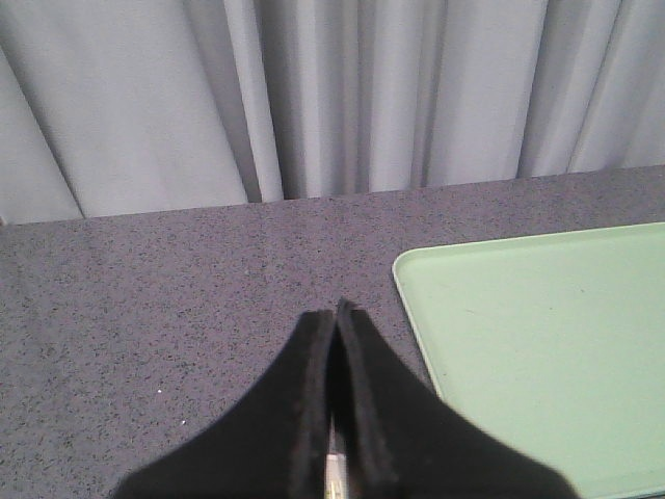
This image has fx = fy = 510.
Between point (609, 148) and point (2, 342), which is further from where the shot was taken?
point (609, 148)
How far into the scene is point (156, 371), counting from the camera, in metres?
0.423
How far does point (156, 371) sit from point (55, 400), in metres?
0.076
